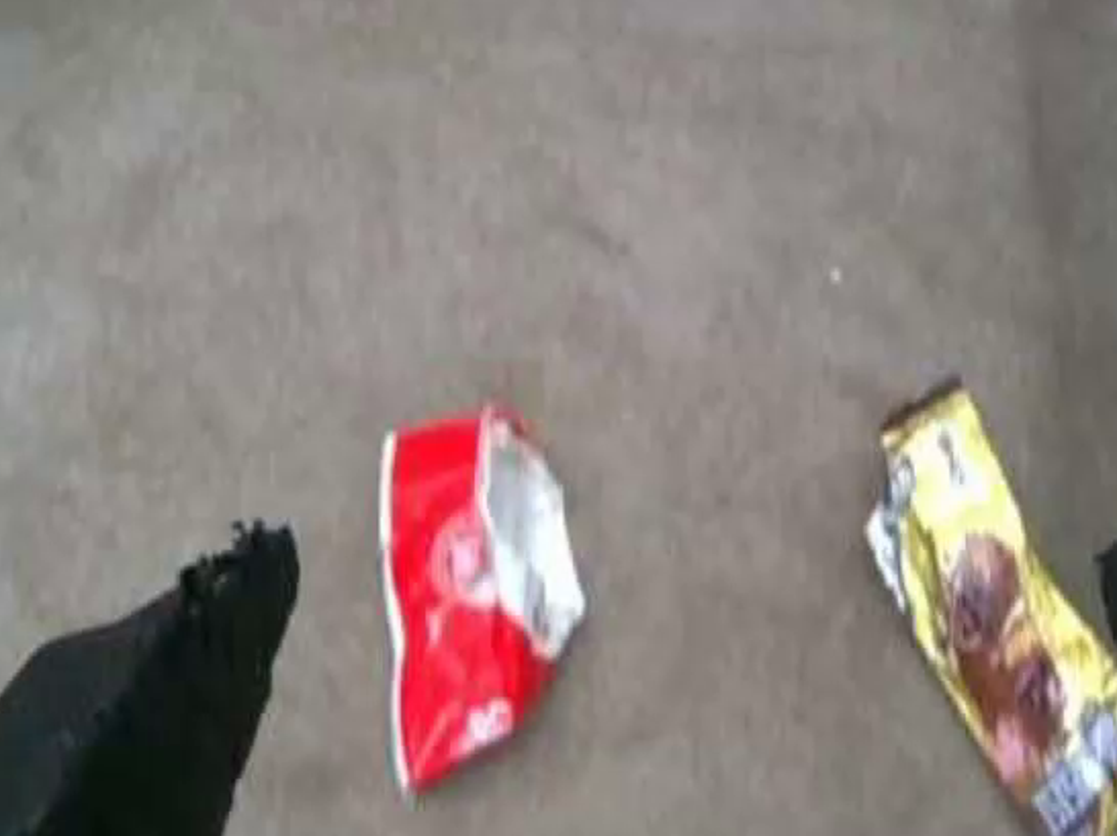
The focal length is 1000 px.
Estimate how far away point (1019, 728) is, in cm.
47.3
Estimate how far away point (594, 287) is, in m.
0.63
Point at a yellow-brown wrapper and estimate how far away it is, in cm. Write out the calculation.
Position in the image: (1032, 648)
Edges: (938, 679), (1073, 603)
Size in pixels = √((1073 - 938)² + (679 - 603)²) = 155 px
Physical size ≈ 7.3 cm
Depth = focal length × physical size / size in pixels = 1000 × 7.3 / 155 = 47.1 cm
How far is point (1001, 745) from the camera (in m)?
0.47
